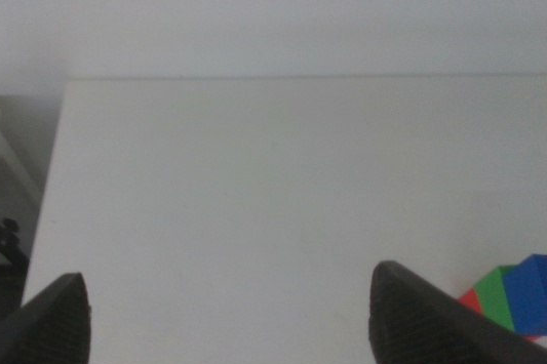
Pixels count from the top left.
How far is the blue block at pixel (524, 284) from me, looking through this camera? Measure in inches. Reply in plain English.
I'd estimate 15.0 in.
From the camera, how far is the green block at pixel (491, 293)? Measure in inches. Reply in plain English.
Estimated at 16.6 in.
